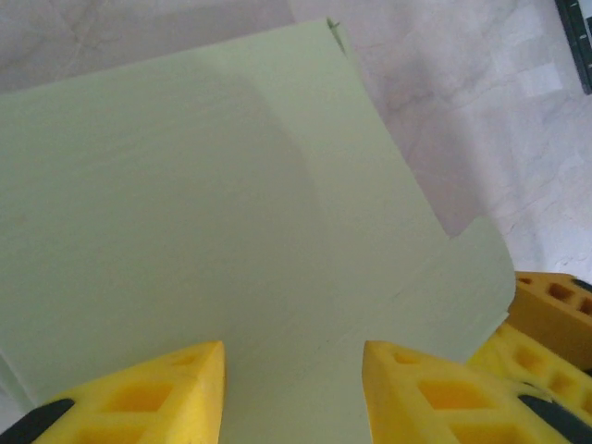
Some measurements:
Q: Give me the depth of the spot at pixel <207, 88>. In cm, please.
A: approximately 12 cm
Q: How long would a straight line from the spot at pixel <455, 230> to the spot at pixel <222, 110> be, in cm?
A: approximately 22 cm
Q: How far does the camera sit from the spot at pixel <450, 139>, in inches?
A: approximately 11 in
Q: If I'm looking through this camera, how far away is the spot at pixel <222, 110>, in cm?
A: approximately 12 cm
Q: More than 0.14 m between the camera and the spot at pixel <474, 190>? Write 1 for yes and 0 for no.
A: 1
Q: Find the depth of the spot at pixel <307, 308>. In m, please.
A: approximately 0.11 m
